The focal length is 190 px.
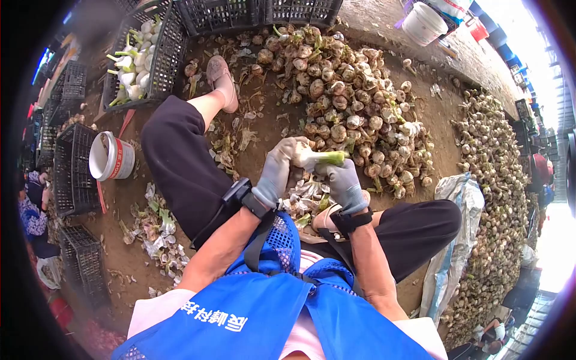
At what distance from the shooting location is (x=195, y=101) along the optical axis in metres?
0.391

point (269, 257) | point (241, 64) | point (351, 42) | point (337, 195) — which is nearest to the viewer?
point (269, 257)

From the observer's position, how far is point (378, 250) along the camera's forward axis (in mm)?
317

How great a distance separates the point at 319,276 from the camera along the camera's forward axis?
292 mm

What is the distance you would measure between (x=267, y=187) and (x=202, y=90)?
0.559 metres

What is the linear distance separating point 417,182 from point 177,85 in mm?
1130

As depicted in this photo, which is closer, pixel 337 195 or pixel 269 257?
pixel 269 257

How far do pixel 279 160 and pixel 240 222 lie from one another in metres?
0.132

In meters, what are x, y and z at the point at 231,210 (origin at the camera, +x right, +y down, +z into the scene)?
(-0.130, 0.062, 0.329)

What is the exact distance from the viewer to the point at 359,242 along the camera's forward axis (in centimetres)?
32.6

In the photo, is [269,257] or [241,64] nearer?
[269,257]

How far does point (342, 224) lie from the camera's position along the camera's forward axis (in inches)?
14.53

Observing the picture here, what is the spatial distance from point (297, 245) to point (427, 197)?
0.739m

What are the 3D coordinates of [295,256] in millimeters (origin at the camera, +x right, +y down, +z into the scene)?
(-9, 136, 301)

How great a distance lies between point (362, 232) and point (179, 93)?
0.809m

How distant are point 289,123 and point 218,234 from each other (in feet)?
1.596

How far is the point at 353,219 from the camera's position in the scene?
1.114 ft

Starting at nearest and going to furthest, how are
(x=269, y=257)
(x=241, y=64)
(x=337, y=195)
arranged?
(x=269, y=257) → (x=337, y=195) → (x=241, y=64)

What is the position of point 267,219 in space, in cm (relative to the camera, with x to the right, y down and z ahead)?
(-6.7, 8.5, 36.7)

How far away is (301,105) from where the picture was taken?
67.2 cm

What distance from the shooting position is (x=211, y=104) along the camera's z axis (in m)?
0.447

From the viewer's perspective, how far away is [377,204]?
691 mm
